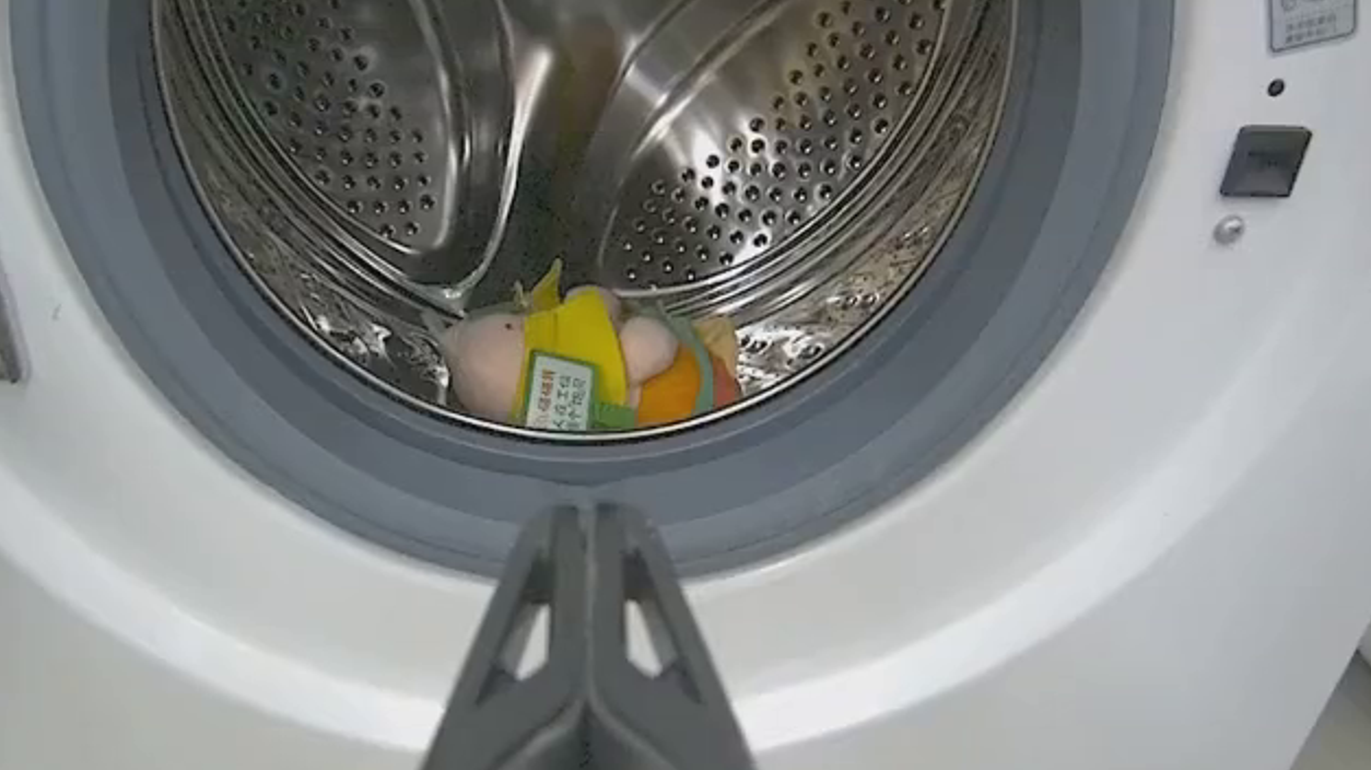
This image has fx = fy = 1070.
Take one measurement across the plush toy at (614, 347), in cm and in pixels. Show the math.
Actual size ≈ 16.1 cm
Edge pixels: (444, 347), (733, 347)
Size in pixels = 733 − 444 = 289 px
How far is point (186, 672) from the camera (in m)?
0.41
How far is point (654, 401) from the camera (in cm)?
55.5
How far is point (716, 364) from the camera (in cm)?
59.6
